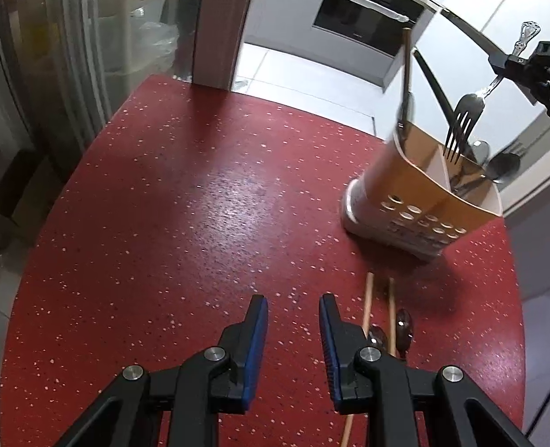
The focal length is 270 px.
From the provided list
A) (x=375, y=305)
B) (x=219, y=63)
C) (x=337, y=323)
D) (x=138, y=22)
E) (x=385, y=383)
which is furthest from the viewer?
(x=138, y=22)

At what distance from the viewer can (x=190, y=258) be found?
18.8 centimetres

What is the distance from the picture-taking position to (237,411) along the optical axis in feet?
0.208

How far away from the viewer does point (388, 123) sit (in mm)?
1106

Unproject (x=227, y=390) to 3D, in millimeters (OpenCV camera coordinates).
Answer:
(-14, 46, 65)

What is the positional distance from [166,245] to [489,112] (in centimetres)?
77.3

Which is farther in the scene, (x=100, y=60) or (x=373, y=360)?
(x=100, y=60)

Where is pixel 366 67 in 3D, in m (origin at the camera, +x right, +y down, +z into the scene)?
(0.588, -1.048, 1.532)

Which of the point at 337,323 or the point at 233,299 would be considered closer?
the point at 337,323

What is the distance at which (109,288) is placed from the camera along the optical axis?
0.537ft

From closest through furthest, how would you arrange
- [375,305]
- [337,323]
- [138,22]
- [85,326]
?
[337,323] → [85,326] → [375,305] → [138,22]

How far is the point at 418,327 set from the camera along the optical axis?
0.202 m

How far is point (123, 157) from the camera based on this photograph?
0.213 metres

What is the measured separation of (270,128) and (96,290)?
0.215 meters

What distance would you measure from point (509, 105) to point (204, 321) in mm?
754

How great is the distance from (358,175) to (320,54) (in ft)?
5.473

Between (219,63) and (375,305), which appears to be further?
(219,63)

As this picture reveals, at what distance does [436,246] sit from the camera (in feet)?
0.746

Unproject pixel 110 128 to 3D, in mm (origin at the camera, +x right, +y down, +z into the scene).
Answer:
(-164, -95, 224)

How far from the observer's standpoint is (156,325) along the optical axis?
162 millimetres

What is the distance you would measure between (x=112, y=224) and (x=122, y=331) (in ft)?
0.267

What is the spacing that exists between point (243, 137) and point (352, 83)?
1418 millimetres

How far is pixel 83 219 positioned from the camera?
0.180 meters
